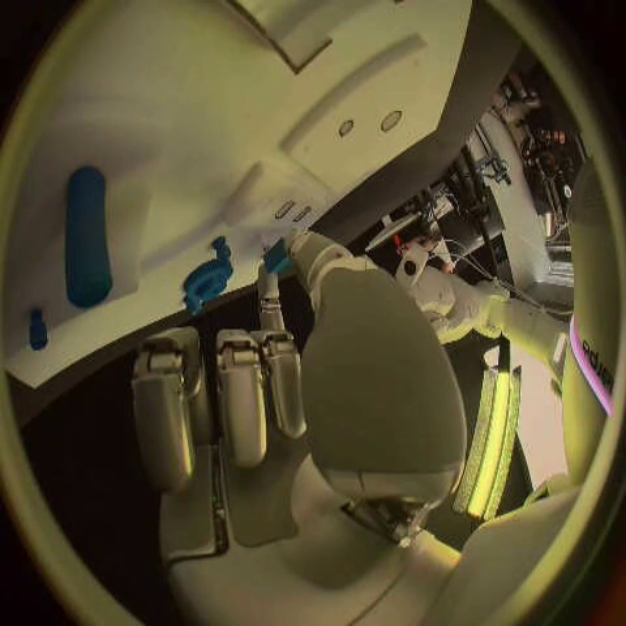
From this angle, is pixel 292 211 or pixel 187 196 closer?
pixel 187 196

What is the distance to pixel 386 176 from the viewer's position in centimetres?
24.2

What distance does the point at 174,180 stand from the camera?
0.225ft

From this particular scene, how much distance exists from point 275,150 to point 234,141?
0.105ft

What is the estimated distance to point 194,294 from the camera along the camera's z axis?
0.183m

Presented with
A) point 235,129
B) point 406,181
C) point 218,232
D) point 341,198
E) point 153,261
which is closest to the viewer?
point 235,129

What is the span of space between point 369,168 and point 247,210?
15.6 centimetres

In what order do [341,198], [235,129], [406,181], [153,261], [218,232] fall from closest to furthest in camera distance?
[235,129] → [153,261] → [218,232] → [341,198] → [406,181]

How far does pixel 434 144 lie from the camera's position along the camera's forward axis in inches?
7.56

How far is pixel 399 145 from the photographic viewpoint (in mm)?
155

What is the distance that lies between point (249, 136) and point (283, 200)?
0.071 metres

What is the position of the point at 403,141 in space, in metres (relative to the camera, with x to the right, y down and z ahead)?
(0.111, -0.161, 0.150)

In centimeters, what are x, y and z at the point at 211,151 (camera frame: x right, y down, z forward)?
(-5.2, -7.0, 7.1)

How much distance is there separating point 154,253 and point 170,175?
0.195ft

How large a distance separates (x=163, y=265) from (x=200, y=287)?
62 mm

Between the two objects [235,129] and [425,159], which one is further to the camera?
[425,159]

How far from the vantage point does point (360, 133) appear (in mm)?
109

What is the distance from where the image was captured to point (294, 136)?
0.091 meters

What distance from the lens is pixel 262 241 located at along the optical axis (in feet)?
0.639

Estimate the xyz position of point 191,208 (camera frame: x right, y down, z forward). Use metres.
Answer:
(-0.079, -0.057, 0.094)

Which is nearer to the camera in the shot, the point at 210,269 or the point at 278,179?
the point at 278,179

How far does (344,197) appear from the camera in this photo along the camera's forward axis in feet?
0.793

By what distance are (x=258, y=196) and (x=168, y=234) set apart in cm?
7.1
